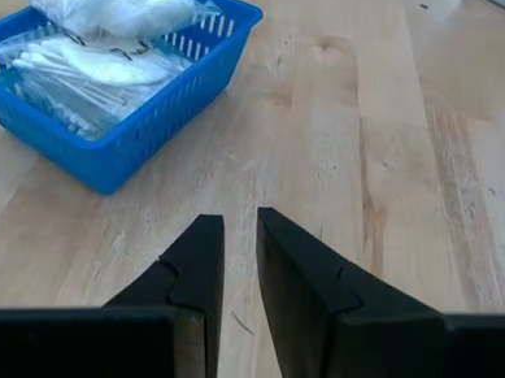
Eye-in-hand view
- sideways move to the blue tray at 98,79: left by 6.1 cm
